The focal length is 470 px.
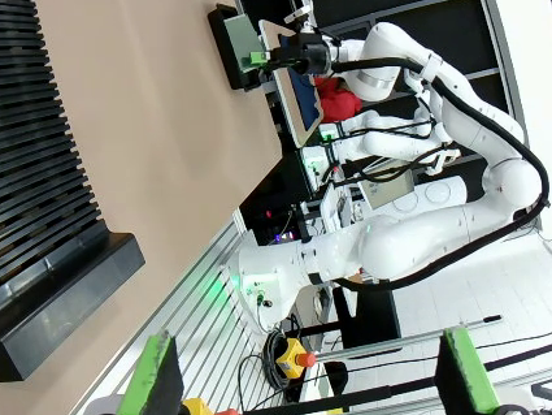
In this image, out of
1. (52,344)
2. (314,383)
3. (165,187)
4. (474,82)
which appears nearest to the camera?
(52,344)

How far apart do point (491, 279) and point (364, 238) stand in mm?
4136

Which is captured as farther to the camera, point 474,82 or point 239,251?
point 474,82

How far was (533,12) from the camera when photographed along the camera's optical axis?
4.012 m

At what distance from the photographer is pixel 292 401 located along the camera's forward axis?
3.692 feet

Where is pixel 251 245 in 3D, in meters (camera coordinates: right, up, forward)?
(-0.060, -0.091, 1.141)

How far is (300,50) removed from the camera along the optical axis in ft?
3.157

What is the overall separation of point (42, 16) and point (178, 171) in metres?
0.280

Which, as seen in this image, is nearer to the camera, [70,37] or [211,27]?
[70,37]

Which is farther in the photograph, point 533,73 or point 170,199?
point 533,73

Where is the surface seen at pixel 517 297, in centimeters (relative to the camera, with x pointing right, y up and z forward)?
(231.6, -86.9, 406.8)

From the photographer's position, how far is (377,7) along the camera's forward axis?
4596mm

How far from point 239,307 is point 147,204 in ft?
1.854

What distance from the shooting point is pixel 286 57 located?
3.171 feet

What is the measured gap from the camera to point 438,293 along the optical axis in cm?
472.3

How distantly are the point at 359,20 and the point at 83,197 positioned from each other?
4847 millimetres

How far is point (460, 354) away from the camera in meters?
0.117

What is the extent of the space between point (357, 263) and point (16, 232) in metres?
0.851

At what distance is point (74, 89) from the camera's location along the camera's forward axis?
42.4 centimetres

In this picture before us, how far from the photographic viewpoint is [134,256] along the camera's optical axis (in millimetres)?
382

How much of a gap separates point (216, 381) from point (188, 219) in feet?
1.290

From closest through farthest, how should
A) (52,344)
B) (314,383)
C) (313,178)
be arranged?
(52,344), (314,383), (313,178)

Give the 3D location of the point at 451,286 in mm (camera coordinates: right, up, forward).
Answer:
(1866, -851, 4746)
